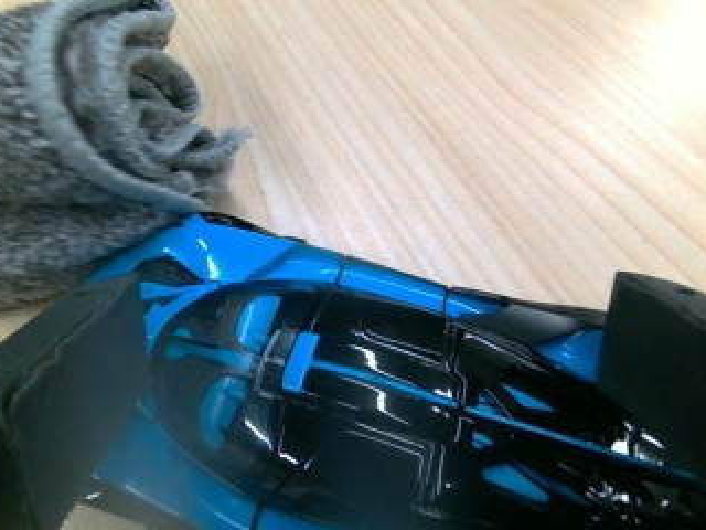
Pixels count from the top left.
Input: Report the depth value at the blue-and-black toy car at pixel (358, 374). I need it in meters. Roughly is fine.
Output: ~0.08 m
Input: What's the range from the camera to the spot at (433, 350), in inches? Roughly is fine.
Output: ~4 in
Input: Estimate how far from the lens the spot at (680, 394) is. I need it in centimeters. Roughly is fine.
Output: ~7 cm
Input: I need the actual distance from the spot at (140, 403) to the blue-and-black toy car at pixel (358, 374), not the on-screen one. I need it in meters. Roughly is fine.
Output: ~0.04 m
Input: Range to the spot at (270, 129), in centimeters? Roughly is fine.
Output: ~16 cm
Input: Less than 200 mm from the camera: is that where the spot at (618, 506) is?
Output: Yes
